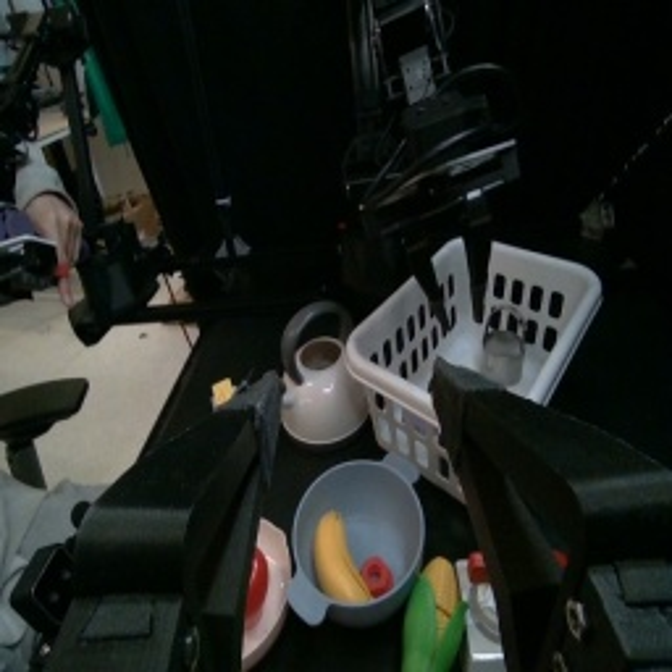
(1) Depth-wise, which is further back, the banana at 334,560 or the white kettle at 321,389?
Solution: I'd go with the white kettle.
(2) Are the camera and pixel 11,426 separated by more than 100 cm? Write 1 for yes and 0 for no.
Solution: 0
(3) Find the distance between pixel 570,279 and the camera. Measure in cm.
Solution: It's 52.2 cm away.
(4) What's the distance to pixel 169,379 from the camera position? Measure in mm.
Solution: Approximately 1797 mm.
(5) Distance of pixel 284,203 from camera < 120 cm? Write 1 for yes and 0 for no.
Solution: 1
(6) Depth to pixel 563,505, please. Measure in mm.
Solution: Its depth is about 76 mm.
